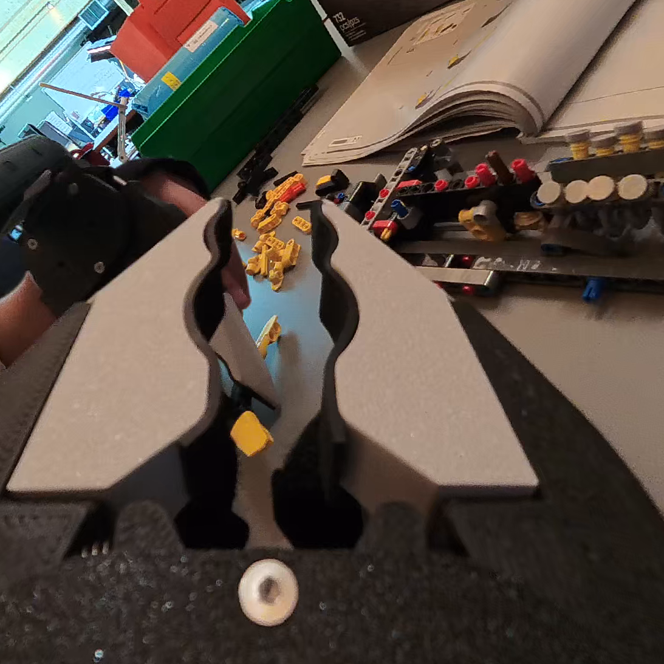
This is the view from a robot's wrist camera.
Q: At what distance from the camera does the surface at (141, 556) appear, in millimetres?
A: 55 millimetres
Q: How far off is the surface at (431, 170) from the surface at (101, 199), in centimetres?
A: 17.9 centimetres
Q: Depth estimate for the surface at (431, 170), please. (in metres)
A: 0.272 metres
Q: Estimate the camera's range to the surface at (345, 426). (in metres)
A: 0.075 metres
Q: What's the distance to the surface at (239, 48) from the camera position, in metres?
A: 0.515 metres
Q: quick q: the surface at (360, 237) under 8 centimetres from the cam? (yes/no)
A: no
